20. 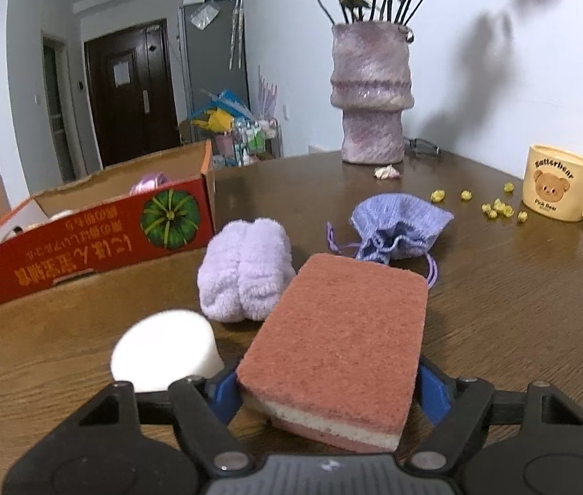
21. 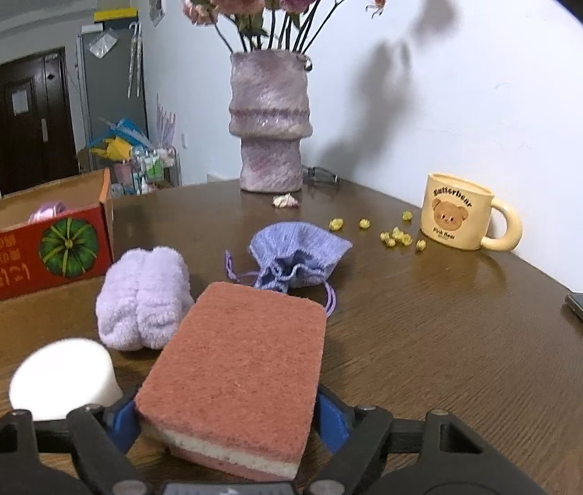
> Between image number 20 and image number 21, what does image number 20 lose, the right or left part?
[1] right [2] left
[1]
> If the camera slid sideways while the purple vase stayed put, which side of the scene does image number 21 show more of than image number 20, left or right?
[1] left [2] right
[2]
